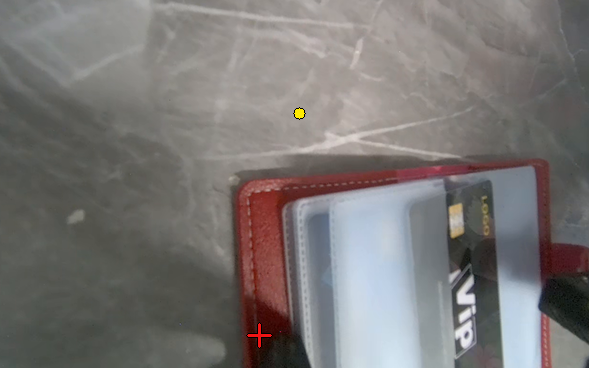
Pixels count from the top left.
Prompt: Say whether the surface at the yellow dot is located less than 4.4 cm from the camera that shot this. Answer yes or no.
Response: no

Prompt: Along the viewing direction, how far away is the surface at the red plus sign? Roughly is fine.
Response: 9 cm

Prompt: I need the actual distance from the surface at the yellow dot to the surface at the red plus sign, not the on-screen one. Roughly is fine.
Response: 6 cm

